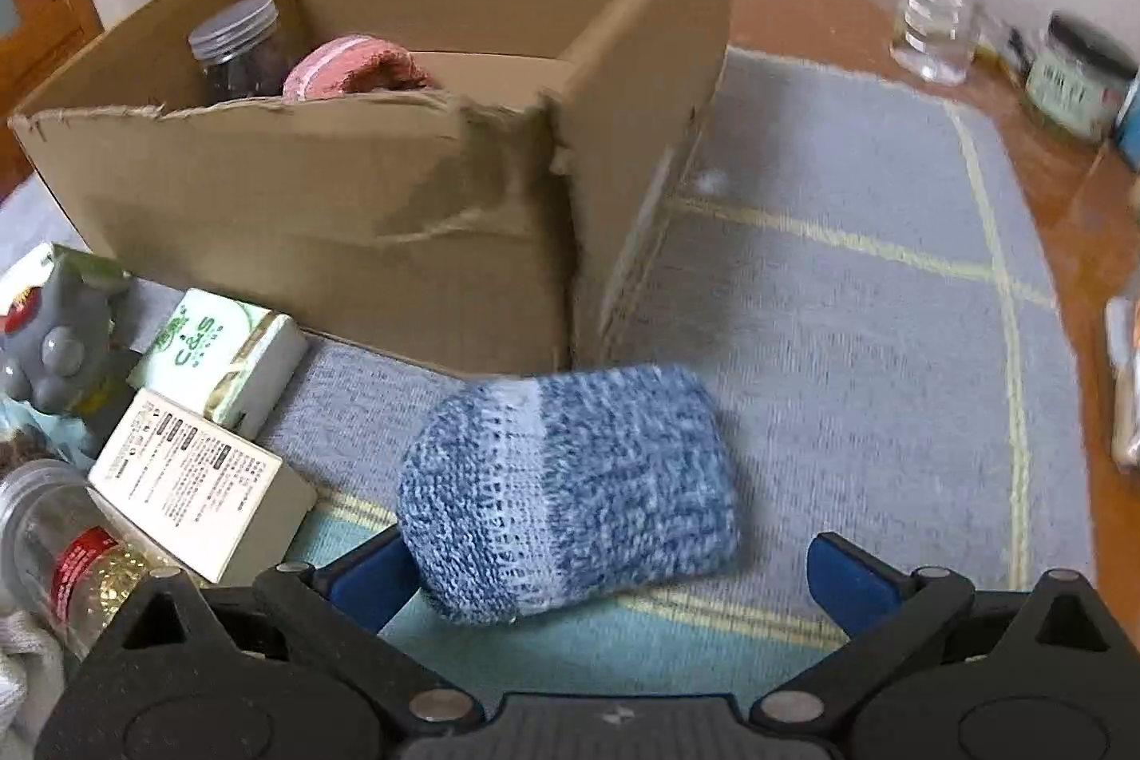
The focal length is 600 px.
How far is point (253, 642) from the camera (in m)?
0.076
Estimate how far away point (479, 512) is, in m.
0.119
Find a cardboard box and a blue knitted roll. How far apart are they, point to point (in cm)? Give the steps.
Cardboard box: at (448, 168), depth ≈ 9.9 cm
Blue knitted roll: at (568, 488), depth ≈ 12.2 cm
Gap across the image ≈ 6.4 cm
Depth gap = 12.2 - 9.9 = 2.3 cm
Distance = √(gap across the image² + depth gap²) = √(6.4² + 2.3²) = 6.8 cm
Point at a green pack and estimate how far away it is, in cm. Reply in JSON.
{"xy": [220, 352], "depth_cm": 16.2}
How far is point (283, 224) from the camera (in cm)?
12.8
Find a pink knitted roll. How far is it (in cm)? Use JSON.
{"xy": [352, 69], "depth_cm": 22.4}
